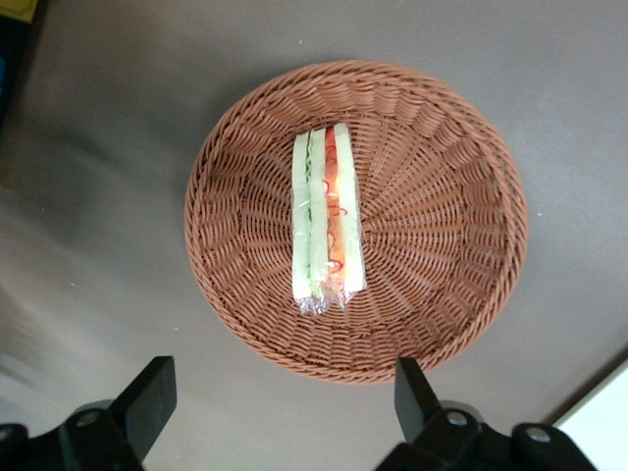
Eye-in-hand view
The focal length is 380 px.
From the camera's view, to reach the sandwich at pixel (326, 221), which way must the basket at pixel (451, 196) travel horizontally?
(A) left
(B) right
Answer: (A) left
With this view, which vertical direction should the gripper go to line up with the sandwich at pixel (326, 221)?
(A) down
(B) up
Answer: (B) up
